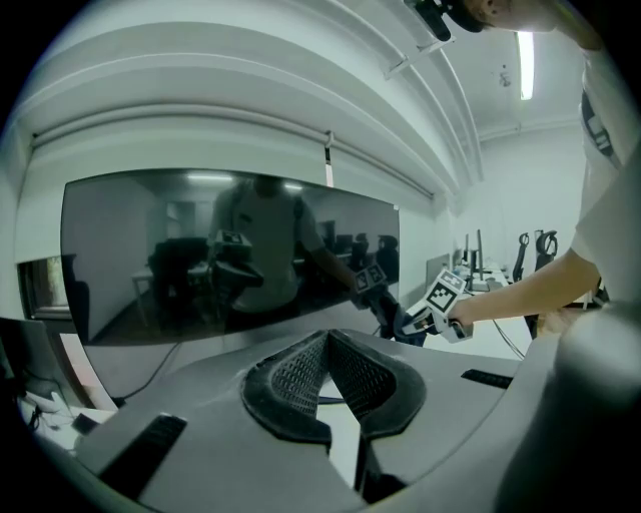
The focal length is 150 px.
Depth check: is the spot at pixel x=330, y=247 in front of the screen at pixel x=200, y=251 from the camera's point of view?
nope

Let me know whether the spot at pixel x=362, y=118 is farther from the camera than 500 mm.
yep

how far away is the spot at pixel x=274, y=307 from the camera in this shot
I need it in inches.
7.6 in

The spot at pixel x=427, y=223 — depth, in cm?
157.8 cm

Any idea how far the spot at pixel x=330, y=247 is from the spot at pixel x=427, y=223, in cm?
183.9 cm

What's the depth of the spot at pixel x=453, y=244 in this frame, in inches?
65.9 in

